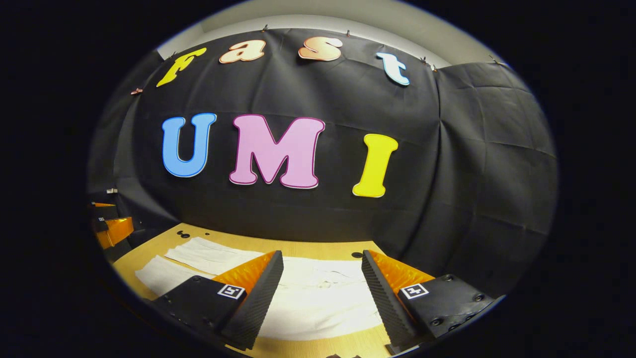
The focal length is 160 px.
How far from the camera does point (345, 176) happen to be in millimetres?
624

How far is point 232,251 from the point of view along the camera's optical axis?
51.0 cm

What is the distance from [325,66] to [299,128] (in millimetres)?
364

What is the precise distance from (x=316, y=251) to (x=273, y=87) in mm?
804

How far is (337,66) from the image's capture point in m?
0.525

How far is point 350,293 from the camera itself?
0.364 meters

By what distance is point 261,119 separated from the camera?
529 millimetres

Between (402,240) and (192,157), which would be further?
(402,240)

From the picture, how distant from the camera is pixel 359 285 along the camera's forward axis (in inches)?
15.95

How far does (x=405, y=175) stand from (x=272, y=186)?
592 mm

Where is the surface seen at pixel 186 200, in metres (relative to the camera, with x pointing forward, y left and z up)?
(0.551, 0.622, -0.094)

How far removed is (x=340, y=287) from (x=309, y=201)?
0.384 m

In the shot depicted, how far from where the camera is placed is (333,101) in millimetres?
556

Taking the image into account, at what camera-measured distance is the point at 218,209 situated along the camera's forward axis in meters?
0.585

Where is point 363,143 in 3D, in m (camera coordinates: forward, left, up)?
(0.607, -0.180, 0.178)

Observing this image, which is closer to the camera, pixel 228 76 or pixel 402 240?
pixel 228 76

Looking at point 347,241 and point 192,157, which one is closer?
point 192,157

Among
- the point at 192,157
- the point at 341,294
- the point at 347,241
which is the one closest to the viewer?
the point at 341,294

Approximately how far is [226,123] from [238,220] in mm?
456

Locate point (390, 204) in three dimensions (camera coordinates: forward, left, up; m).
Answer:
(0.688, -0.335, -0.112)

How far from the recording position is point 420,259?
0.660 metres

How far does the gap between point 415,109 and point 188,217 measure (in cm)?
126.6

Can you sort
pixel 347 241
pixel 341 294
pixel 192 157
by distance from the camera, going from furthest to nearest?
pixel 347 241 → pixel 192 157 → pixel 341 294
